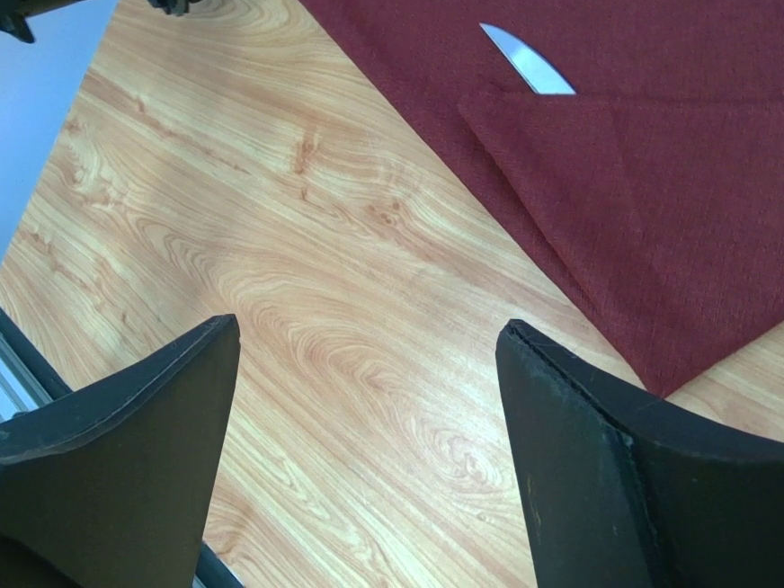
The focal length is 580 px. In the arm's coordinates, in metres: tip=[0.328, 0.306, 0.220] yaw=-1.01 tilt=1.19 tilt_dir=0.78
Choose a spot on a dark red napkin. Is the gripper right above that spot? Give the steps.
Dark red napkin: pixel (699, 189)
Spot straight below the gripper: (547, 369)
Offset right in the picture: about 0.086 m
Offset up in the picture: about 0.088 m
Picture right, in the arm's axes = (cos(yaw), sin(yaw)) = (cos(-1.01), sin(-1.01)) = (0.532, -0.847)
Picture up, in the arm's axes = (-sin(yaw), cos(yaw)) = (0.847, 0.532)
Move = offset right * picture right + offset up * picture up = 0.086 * (0.532, -0.847) + 0.088 * (0.847, 0.532) = (0.120, -0.026) m
New position = tip + move = (0.328, 0.306) + (0.120, -0.026) = (0.448, 0.280) m
Distance to move = sqrt(0.120^2 + (-0.026)^2) = 0.123 m
Lined up (within 0.02 m)? 0.123 >= 0.02, so no
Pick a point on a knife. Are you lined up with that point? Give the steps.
Knife: pixel (536, 69)
Spot straight below the gripper: (547, 369)
Offset right in the picture: about 0.011 m
Offset up in the picture: about 0.177 m
Picture right, in the arm's axes = (cos(yaw), sin(yaw)) = (cos(-1.01), sin(-1.01)) = (0.532, -0.847)
Picture up, in the arm's axes = (-sin(yaw), cos(yaw)) = (0.847, 0.532)
Move = offset right * picture right + offset up * picture up = 0.011 * (0.532, -0.847) + 0.177 * (0.847, 0.532) = (0.156, 0.085) m
New position = tip + move = (0.328, 0.306) + (0.156, 0.085) = (0.484, 0.391) m
Distance to move = sqrt(0.156^2 + 0.085^2) = 0.178 m
Lined up (within 0.02 m)? 0.178 >= 0.02, so no
